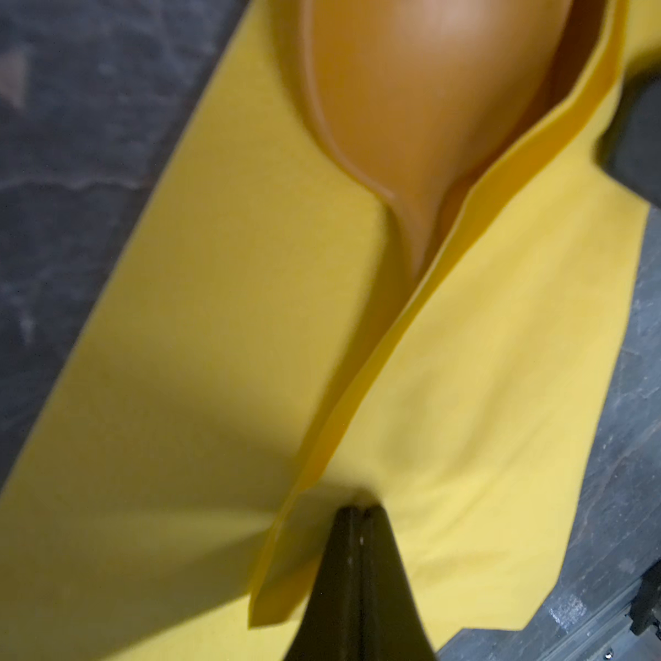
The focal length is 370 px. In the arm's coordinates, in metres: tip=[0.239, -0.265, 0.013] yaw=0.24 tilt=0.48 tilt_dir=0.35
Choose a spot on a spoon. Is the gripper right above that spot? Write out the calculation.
Spoon: at (425, 103)
Where the gripper would land: (354, 529)
Error right in the picture ≈ 0.010 m
Error up in the picture ≈ 0.090 m
Picture right, in the arm's axes = (cos(yaw), sin(yaw)) = (cos(0.24), sin(0.24)) = (0.971, 0.238)
Picture up, in the arm's axes = (-sin(yaw), cos(yaw)) = (-0.238, 0.971)
Move = error right × picture right + error up × picture up = 0.010 × (0.971, 0.238) + 0.090 × (-0.238, 0.971) = (-0.012, 0.090) m
Goal = tip + move = (0.239, -0.265) + (-0.012, 0.090) = (0.227, -0.175) m
Distance to move = √((-0.012)² + 0.090²) = 0.091 m
Lined up (within 0.02 m)? 0.091 ≥ 0.02, so no
